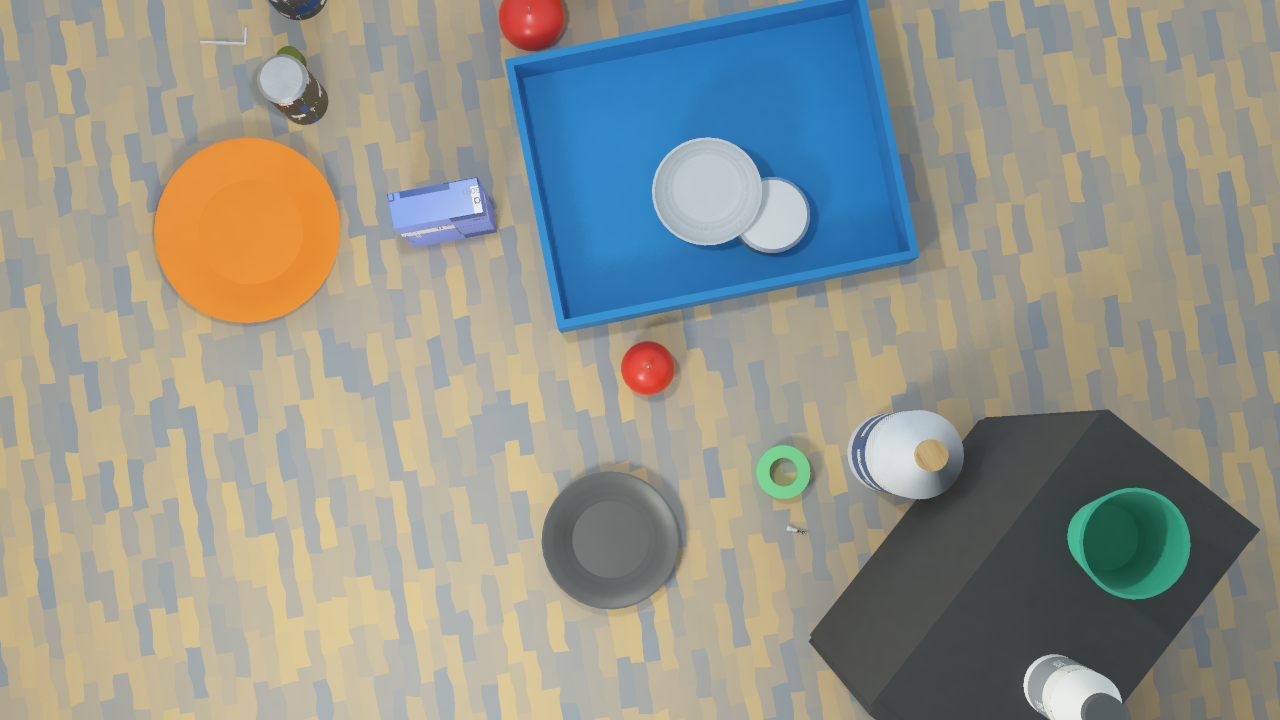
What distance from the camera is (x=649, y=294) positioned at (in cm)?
197.4

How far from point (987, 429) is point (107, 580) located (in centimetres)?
98.6

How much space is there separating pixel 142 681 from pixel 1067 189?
117.5cm

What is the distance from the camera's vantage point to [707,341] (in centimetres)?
197.4

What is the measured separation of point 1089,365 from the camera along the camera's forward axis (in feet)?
6.472

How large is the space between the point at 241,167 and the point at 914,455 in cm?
83.0

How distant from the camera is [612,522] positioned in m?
1.961

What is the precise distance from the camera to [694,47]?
6.517 ft

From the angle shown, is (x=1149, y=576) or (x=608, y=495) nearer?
(x=1149, y=576)

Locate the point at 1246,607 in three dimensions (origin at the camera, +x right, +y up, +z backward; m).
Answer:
(0.677, -0.276, -1.960)

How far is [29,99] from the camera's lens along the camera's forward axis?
198.7 centimetres

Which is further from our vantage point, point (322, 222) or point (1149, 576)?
point (322, 222)

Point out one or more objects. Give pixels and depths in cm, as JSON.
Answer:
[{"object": "cup", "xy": [1131, 542], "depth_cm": 144.1}]

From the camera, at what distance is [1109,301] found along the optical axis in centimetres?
197.6

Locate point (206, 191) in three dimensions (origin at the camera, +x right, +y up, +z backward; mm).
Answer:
(-488, 190, -1975)

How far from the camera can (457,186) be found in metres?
1.809

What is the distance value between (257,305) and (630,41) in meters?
0.508
